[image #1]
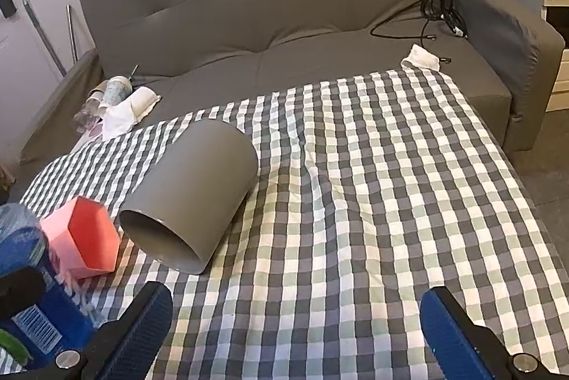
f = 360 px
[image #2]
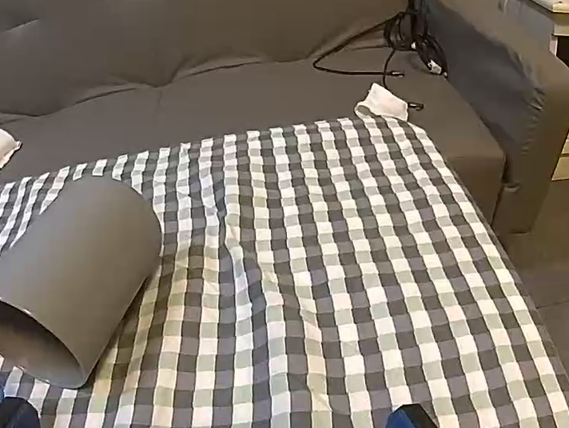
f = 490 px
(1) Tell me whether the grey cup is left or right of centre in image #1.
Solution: left
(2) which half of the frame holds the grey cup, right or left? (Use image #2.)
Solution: left
